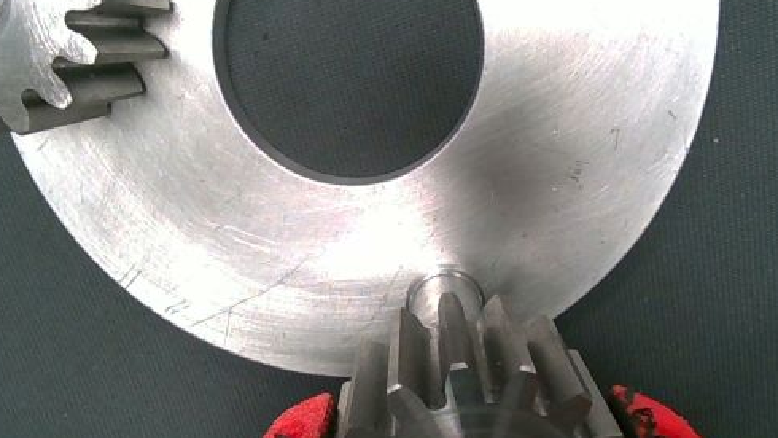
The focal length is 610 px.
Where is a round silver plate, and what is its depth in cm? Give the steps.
Position in the image: (274, 263)
Edge pixels: (80, 125), (696, 125)
Size in pixels = 696 − 80 = 616 px
True size ≈ 12.1 cm
Distance = focal length × true size ÷ size in pixels = 610 × 12.1 ÷ 616 = 12.0 cm
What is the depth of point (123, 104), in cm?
11.7
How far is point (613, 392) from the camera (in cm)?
8.7
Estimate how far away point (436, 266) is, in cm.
12.8
